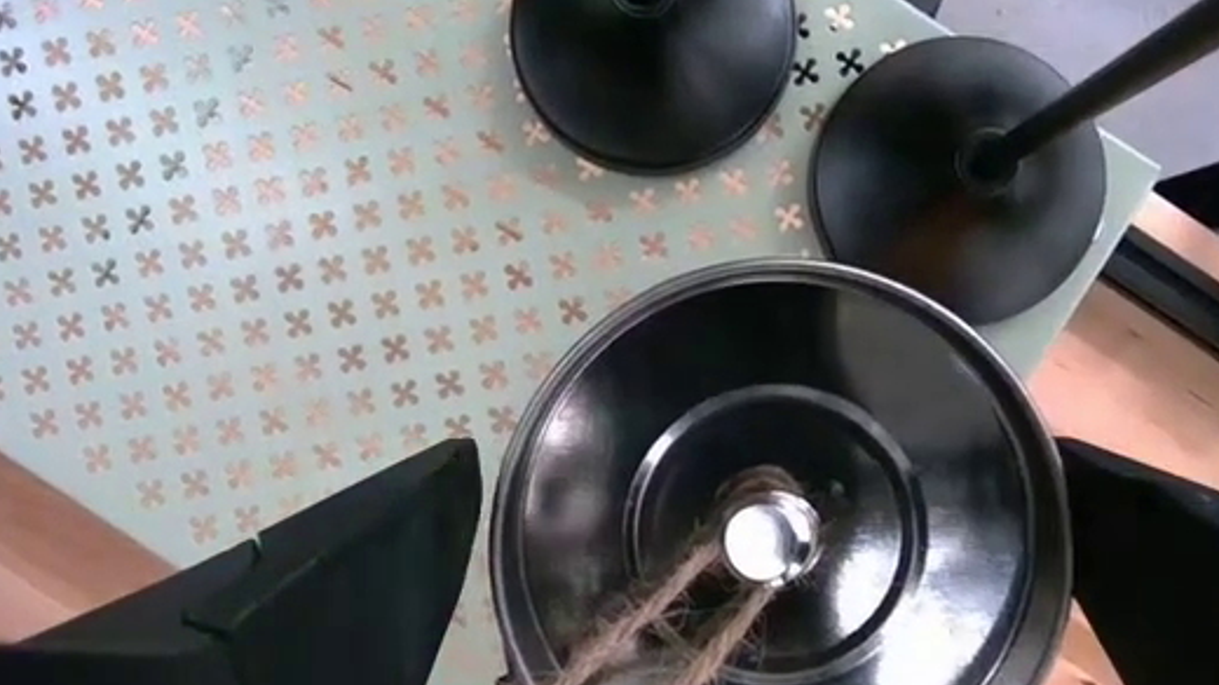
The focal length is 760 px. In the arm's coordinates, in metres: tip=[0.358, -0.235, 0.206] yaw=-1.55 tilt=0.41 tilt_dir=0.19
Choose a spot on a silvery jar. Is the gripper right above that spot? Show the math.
Silvery jar: pixel (779, 521)
Spot straight below the gripper: (774, 465)
Gap right in the picture ≈ 0.000 m
Gap up in the picture ≈ -0.003 m
Picture right, in the arm's axes = (cos(yaw), sin(yaw)) = (cos(-1.55), sin(-1.55)) = (0.021, -1.000)
Picture up, in the arm's axes = (-sin(yaw), cos(yaw)) = (1.000, 0.021)
Move = gap right · picture right + gap up · picture up = 0.000 · (0.021, -1.000) + (-0.003) · (1.000, 0.021) = (-0.003, 0.000) m
New position = tip + move = (0.358, -0.235) + (-0.003, 0.000) = (0.355, -0.235) m
Distance to move = √((-0.003)² + 0.000²) = 0.003 m
Lined up (within 0.02 m)? 0.003 < 0.02, so yes
